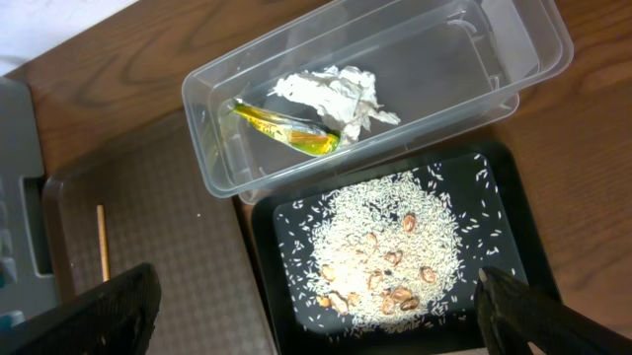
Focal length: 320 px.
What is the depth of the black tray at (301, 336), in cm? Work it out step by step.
Real size ≈ 29.4 cm
Opposite edges: (264, 300), (535, 228)
Size in the image = √((535 − 264)² + (300 − 228)²) = 280 px
Distance = focal length × real size / size in the image = 320 × 29.4 / 280 = 33.6 cm
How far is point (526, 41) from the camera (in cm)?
27.5
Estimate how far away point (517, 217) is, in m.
0.319
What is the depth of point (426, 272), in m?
0.339
